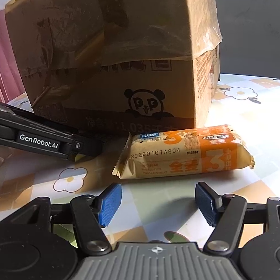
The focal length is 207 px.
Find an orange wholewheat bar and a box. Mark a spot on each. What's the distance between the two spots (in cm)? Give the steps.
Orange wholewheat bar: at (186, 156), depth ≈ 17.6 cm
Box: at (109, 63), depth ≈ 19.3 cm
Difference across the image ≈ 11.5 cm
Depth difference = 19.3 - 17.6 = 1.7 cm
Total distance = sqrt(difference across the image^2 + depth difference^2) = sqrt(11.5^2 + 1.7^2) = 11.6 cm
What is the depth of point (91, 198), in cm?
9.4
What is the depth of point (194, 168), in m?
0.180
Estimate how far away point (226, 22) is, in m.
1.201
